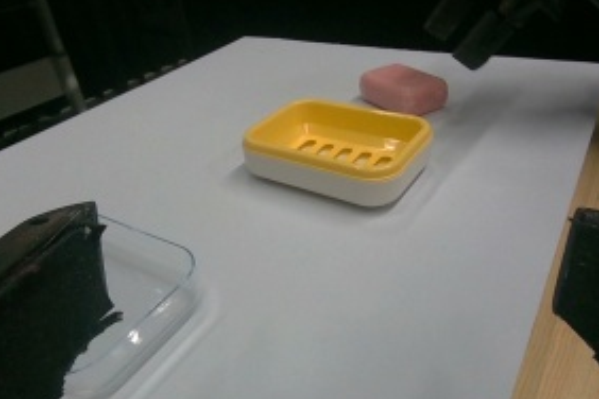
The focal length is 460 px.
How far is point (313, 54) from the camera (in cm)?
63.7
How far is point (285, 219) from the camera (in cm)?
32.7
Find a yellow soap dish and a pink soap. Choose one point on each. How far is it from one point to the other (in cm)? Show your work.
Yellow soap dish: pixel (340, 168), depth ≈ 31.5 cm
Pink soap: pixel (400, 90), depth ≈ 43.2 cm
Gap across the image ≈ 10.9 cm
Depth gap = 43.2 − 31.5 = 11.7 cm
Distance = √(gap across the image² + depth gap²) = √(10.9² + 11.7²) = 16.0 cm
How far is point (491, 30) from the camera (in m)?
0.332
